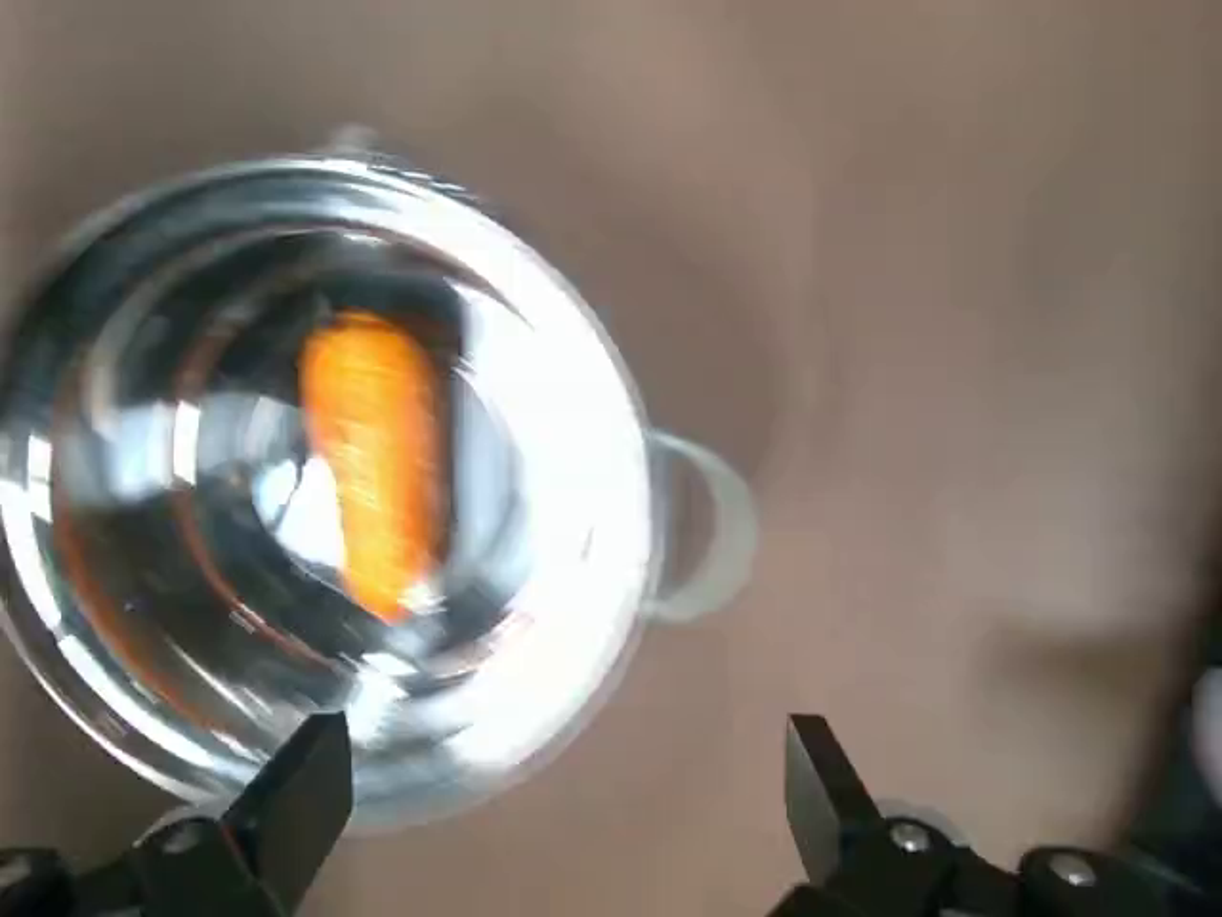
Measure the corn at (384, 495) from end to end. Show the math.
Actual size ≈ 14.5 cm
Endpoints: (359, 313), (402, 621)
Apparent size = sqrt((402 - 359)^2 + (621 - 313)^2) = 311 px
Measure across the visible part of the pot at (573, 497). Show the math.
Actual size ≈ 27.3 cm
Endpoints: (77, 227), (544, 756)
Apparent size = sqrt((544 - 77)^2 + (756 - 227)^2) = 706 px
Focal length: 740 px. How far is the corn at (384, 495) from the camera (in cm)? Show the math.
Distance = focal length * actual size / apparent size = 740 * 14.5 / 311 = 34.5 cm
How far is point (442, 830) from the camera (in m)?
0.428
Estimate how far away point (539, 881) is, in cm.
43.3
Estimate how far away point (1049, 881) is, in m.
0.088
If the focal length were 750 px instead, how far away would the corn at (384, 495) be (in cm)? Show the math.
Distance = focal length * actual size / apparent size = 750 * 14.5 / 311 = 35.0 cm
